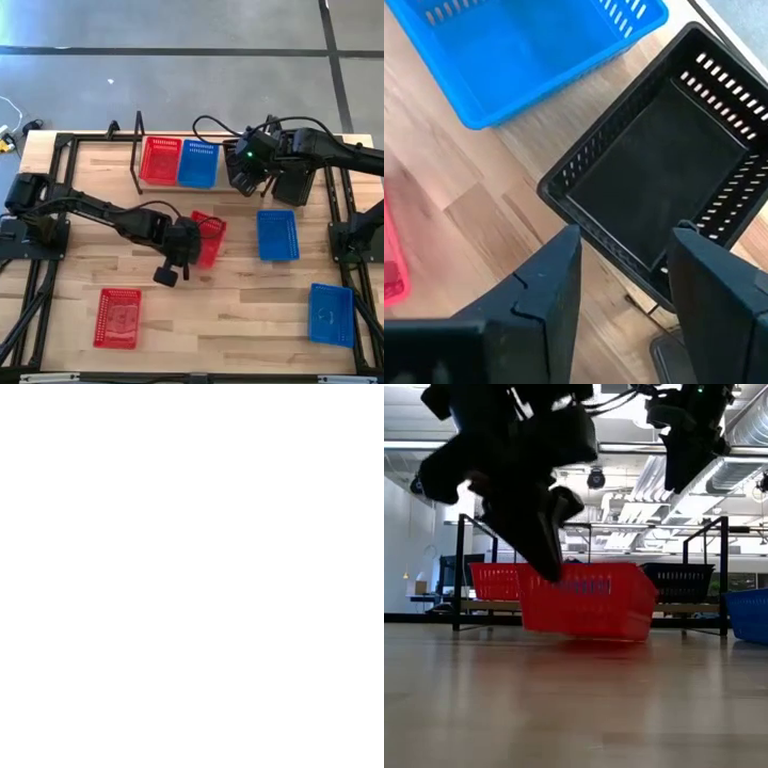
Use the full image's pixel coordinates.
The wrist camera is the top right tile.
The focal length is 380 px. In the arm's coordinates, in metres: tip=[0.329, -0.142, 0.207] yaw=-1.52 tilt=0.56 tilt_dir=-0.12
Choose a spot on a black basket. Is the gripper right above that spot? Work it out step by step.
Black basket: at (678, 163)
Where the gripper would land: (575, 246)
Error right in the image ≈ 0.078 m
Error up in the image ≈ 0.065 m
Image right, in the arm's axes = (cos(yaw), sin(yaw)) = (cos(-1.52), sin(-1.52)) = (0.051, -0.999)
Image up, in the arm's axes = (-sin(yaw), cos(yaw)) = (0.999, 0.051)
Move = error right · image right + error up · image up = 0.078 · (0.051, -0.999) + 0.065 · (0.999, 0.051) = (0.069, -0.075) m
New position = tip + move = (0.329, -0.142) + (0.069, -0.075) = (0.398, -0.217) m
Length of the move = √(0.069² + (-0.075)²) = 0.102 m
Lined up (within 0.02 m)? 0.102 ≥ 0.02, so no
